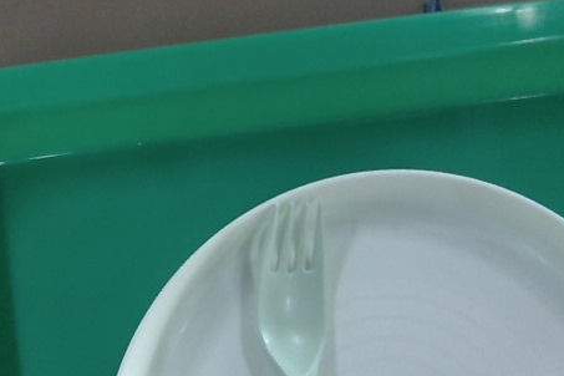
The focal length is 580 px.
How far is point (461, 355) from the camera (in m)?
0.188
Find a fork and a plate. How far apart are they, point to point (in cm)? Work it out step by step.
Fork: at (290, 294), depth ≈ 18.5 cm
Plate: at (487, 371), depth ≈ 18.7 cm
Difference in the image plane ≈ 6.9 cm
Depth difference = 18.7 - 18.5 = 0.2 cm
Distance = √(difference in the image plane² + depth difference²) = √(6.9² + 0.2²) = 6.9 cm
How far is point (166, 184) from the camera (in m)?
0.198
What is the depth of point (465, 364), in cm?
18.8
